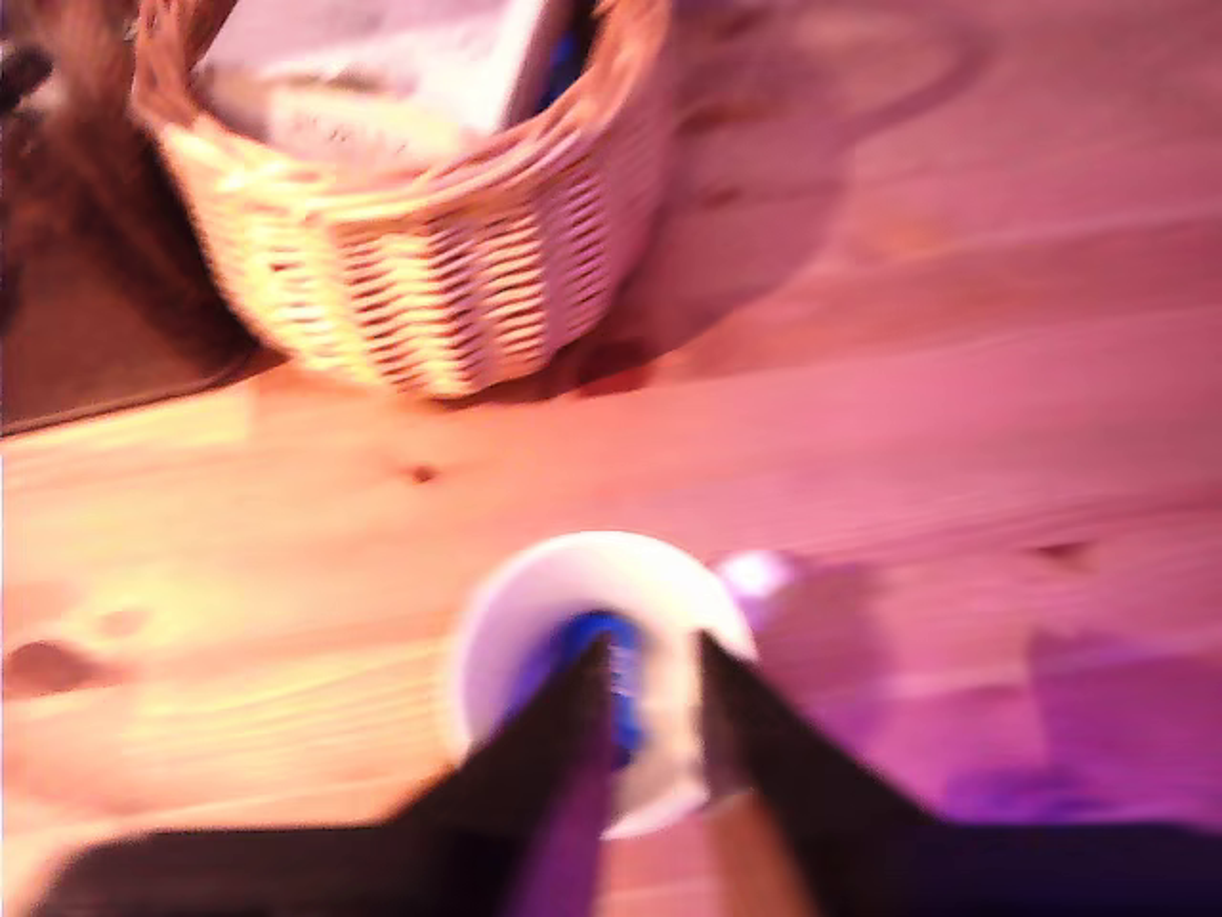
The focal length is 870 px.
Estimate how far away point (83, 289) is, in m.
0.315
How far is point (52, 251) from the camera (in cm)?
29.6
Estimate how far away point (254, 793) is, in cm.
30.3
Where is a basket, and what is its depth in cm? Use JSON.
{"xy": [443, 277], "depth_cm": 28.0}
